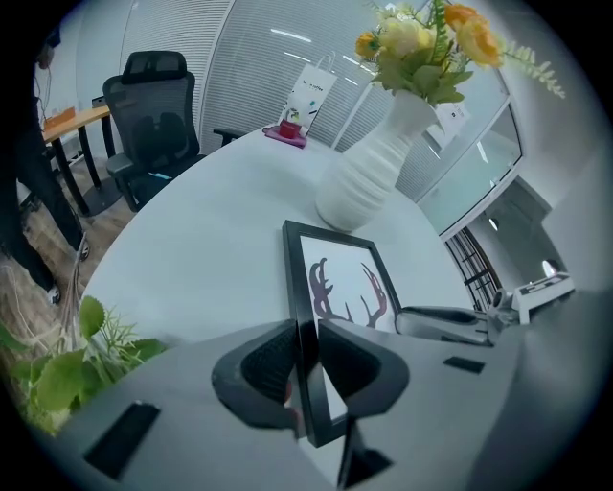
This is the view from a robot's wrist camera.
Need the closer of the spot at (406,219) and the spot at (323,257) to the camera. Between the spot at (406,219) and the spot at (323,257), the one closer to the camera is the spot at (323,257).
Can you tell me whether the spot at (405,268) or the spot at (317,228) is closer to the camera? Between the spot at (405,268) and the spot at (317,228), the one closer to the camera is the spot at (317,228).
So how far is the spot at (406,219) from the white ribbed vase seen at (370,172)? The actual distance between the spot at (406,219) and the white ribbed vase seen at (370,172) is close to 0.416 m.
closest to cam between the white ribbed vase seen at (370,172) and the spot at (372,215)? Comparing the white ribbed vase seen at (370,172) with the spot at (372,215), the nearer to the camera is the white ribbed vase seen at (370,172).
